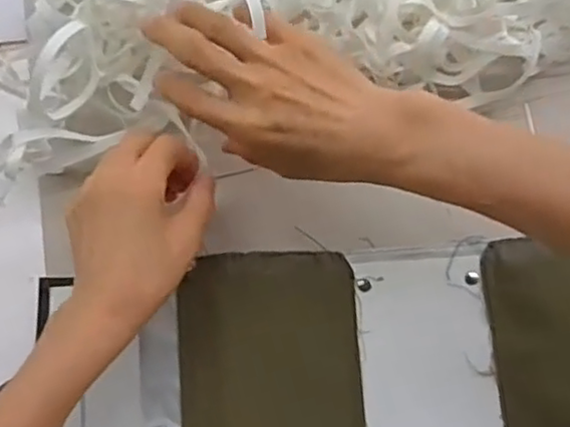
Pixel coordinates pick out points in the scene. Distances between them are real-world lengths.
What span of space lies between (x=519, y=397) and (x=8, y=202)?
387 mm

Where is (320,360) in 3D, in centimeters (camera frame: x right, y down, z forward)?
(2.4, 10.0, 43.4)

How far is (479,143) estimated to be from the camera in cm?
34.0

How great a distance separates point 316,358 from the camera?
1.427 feet

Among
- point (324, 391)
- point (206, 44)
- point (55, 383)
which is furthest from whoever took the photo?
point (324, 391)

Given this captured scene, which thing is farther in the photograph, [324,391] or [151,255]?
[324,391]

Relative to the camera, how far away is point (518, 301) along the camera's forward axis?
0.448m

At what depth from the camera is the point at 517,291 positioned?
449mm

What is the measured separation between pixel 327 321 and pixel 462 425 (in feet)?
0.370

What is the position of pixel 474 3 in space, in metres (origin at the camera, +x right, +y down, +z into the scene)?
(0.127, -0.140, 0.462)

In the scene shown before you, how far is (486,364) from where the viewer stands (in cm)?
43.3

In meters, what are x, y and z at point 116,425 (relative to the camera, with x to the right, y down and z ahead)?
(-0.111, 0.139, 0.413)

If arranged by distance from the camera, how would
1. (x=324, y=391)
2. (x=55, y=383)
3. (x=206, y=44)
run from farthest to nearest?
1. (x=324, y=391)
2. (x=206, y=44)
3. (x=55, y=383)

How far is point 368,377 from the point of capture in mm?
432

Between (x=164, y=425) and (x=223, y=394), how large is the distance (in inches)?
1.73

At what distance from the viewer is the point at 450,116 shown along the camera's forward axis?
350 mm

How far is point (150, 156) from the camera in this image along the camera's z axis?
0.388 m

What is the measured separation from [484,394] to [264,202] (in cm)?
19.8

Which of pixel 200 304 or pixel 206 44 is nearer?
pixel 206 44

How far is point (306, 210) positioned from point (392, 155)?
116 mm

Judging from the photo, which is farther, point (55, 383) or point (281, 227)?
point (281, 227)

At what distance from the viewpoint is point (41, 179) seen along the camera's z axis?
487 millimetres

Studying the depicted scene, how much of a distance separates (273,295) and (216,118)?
0.129 metres
